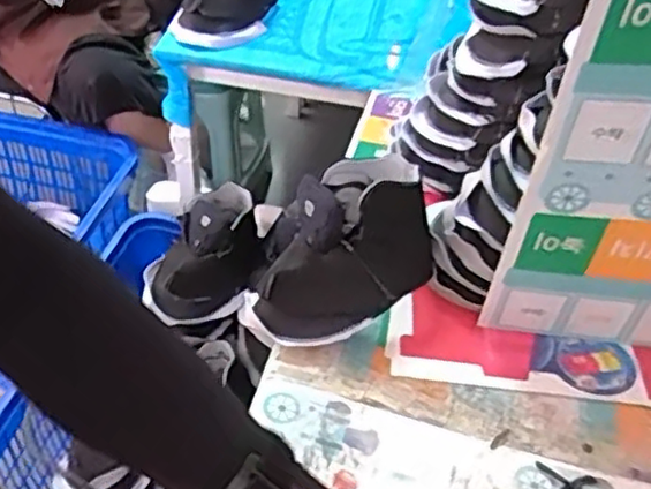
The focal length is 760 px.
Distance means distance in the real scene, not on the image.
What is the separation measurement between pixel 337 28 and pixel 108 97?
1.696 ft

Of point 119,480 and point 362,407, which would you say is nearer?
point 362,407

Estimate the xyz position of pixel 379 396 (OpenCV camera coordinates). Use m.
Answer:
(0.058, 0.168, 0.860)

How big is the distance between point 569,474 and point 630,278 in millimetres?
218

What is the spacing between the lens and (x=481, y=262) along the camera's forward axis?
36.82 inches

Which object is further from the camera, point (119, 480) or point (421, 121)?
point (119, 480)

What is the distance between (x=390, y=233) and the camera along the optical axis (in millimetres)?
935

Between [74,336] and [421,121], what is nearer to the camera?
[74,336]

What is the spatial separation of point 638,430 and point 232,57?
90.8 centimetres

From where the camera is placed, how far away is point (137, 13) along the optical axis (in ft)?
6.503

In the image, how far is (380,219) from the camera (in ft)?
3.052

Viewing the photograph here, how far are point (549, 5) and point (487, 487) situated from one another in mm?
561

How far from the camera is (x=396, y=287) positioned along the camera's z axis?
92.4cm

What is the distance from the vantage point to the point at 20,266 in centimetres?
39.8

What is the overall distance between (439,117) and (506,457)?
19.94 inches

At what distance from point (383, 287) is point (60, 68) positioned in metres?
1.060

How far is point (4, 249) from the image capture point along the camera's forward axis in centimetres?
39.4

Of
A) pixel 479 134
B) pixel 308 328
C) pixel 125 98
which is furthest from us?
pixel 125 98

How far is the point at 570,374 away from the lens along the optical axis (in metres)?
0.909

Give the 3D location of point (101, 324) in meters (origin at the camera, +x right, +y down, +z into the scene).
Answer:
(-0.125, 0.045, 0.414)

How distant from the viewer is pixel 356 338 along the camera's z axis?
0.913 m

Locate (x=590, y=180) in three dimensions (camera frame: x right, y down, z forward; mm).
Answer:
(246, -60, 768)

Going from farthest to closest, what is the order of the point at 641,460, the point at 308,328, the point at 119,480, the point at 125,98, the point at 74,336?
the point at 125,98 → the point at 119,480 → the point at 308,328 → the point at 641,460 → the point at 74,336
